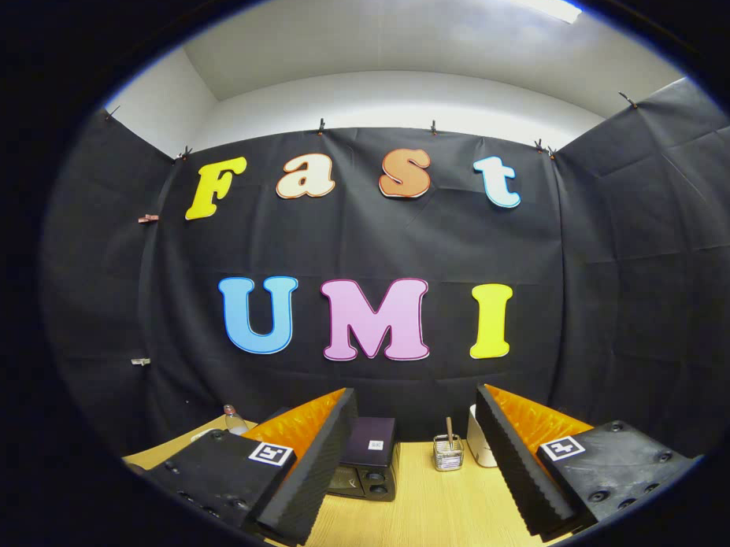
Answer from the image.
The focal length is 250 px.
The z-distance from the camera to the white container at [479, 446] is 19.8 inches.
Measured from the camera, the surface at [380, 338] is 32.2 inches away.
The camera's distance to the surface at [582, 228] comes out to 29.6 inches.
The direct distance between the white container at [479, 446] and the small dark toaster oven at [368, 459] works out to 14.4 inches.
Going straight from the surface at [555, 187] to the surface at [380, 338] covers 42.6 inches.
